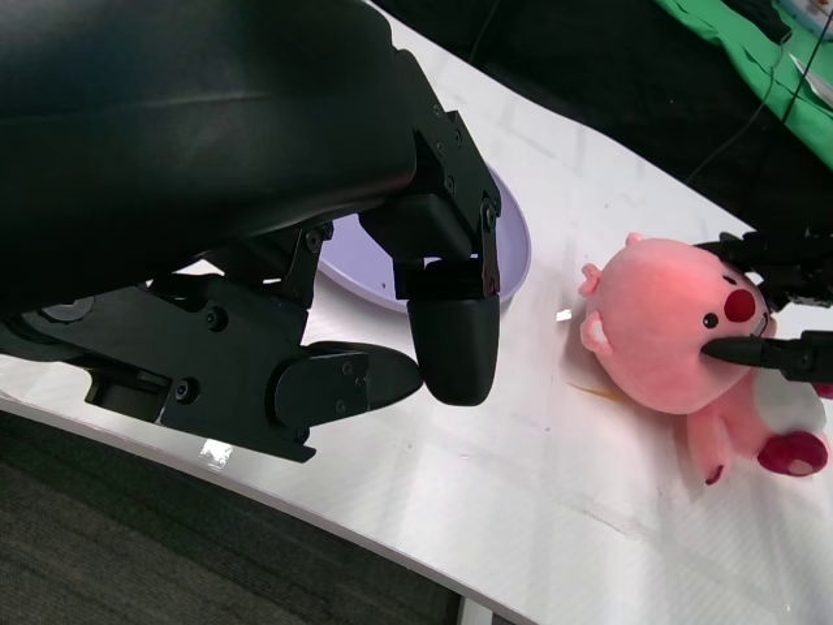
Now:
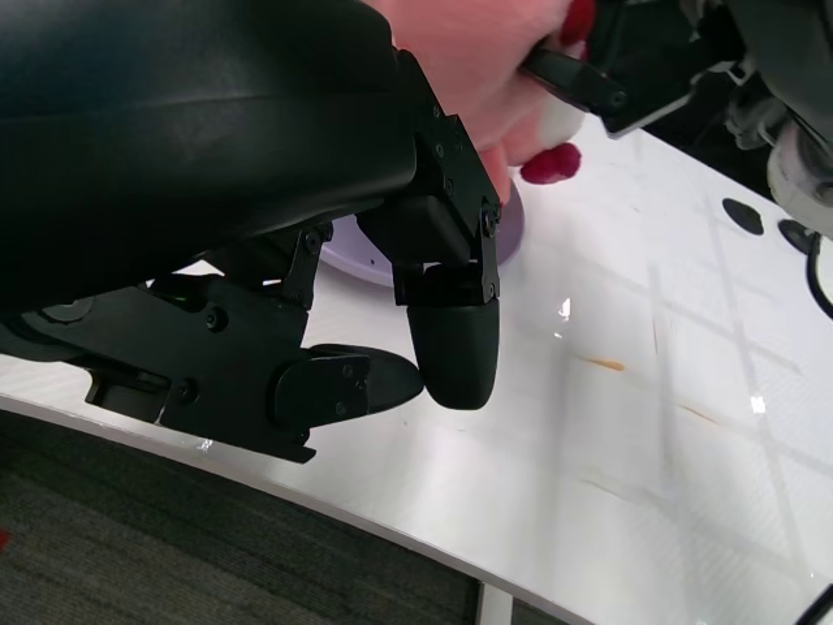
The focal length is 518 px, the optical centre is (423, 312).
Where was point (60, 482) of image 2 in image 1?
[49, 473]
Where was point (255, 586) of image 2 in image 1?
[239, 587]
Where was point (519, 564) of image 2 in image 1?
[511, 588]
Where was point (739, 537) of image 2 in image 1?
[722, 569]
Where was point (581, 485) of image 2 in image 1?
[572, 512]
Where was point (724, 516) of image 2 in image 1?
[708, 548]
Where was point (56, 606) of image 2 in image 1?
[39, 598]
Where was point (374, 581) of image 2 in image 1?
[357, 587]
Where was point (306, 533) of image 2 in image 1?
[292, 536]
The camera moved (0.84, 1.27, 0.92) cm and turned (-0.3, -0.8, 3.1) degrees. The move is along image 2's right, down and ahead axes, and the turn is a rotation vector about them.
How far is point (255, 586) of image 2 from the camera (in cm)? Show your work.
Same point in image 1: (239, 587)
Lens distortion: small
Corrected for the turn = (239, 587) rotated by (0.3, 0.8, -3.1) degrees = (263, 592)
Shift in x = 263 - 255 = 8 px, too small to triangulate
Depth: about 79.6 cm
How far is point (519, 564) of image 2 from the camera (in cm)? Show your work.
Same point in image 1: (511, 588)
Lens distortion: small
Corrected for the turn = (511, 588) rotated by (0.3, 0.8, -3.1) degrees = (533, 580)
Shift in y = 580 - 564 = 16 px
Pixels from centre = 580 - 312 = 268 px
Depth = (focal length * move down - pixels from centre * move ahead) / shift = (518 * 1.27 - 268 * 0.92) / 16 = (657.86 - 246.56) / 16 = 411.3 / 16 = 25.7 cm
